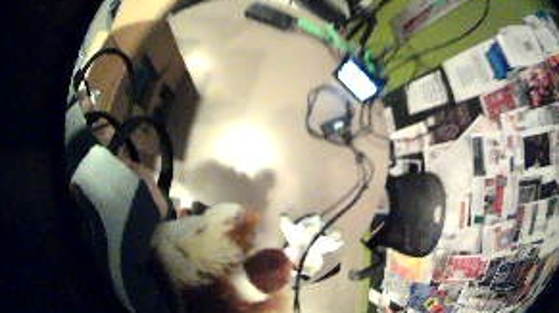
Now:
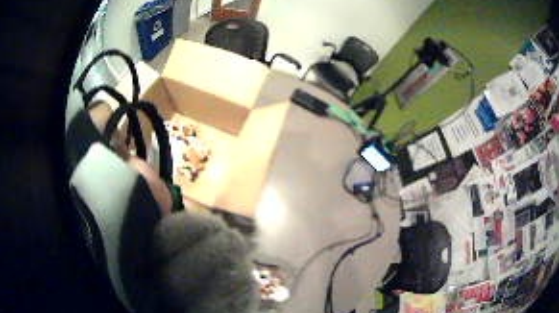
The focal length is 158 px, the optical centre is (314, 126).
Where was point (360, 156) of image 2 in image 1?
[335, 78]
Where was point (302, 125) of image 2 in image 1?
[259, 40]
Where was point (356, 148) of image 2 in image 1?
[331, 70]
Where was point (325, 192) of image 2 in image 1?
[279, 119]
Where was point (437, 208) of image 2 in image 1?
[432, 157]
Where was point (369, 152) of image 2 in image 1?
[348, 71]
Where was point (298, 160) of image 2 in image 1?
[247, 78]
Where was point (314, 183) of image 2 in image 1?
[264, 105]
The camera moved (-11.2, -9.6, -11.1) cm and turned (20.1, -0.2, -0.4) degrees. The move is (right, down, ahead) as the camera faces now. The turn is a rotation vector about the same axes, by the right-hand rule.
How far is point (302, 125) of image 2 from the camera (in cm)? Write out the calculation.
Match in image 1: (259, 40)
Lens distortion: too large to triangulate
Depth ≈ 56.2 cm
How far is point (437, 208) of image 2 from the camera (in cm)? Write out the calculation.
Match in image 1: (432, 157)
Lens distortion: too large to triangulate
Depth ≈ 68.9 cm
